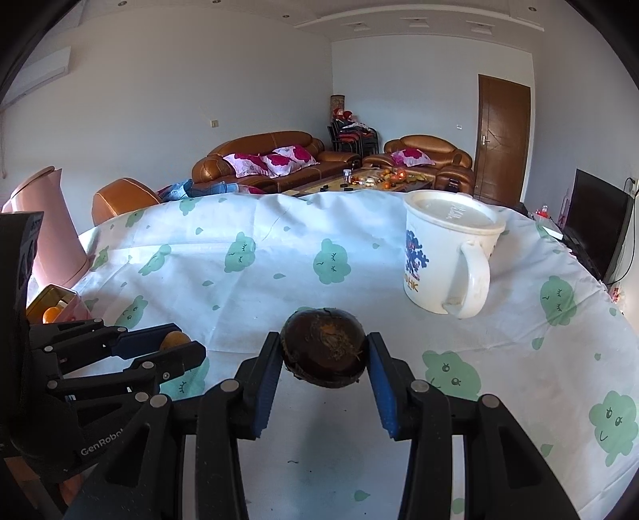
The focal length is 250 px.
Would the claim 'the dark brown round fruit at pixel 324,347 sits to the left of the white mug from the camera's view' be accurate? Format: JSON
Answer:
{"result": "yes"}
Sweeping across the image from its right edge, which of the white mug or the dark brown round fruit at pixel 324,347 would the gripper draw level with first? Format: JSON
Answer:
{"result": "the white mug"}
If a radar at the camera scanned the scene, which of the dark brown round fruit at pixel 324,347 or the white mug would give the longer echo delay? Format: JSON
Answer:
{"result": "the white mug"}
In a Cartesian frame with y pointing up over the image, would subtracting the y of the white mug from the y of the dark brown round fruit at pixel 324,347 give a negative or positive number? Format: JSON
Answer:
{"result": "negative"}
Were the two exactly the same model, which would appear tinier in this gripper's view, the white mug or the dark brown round fruit at pixel 324,347? Format: JSON
Answer:
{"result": "the white mug"}
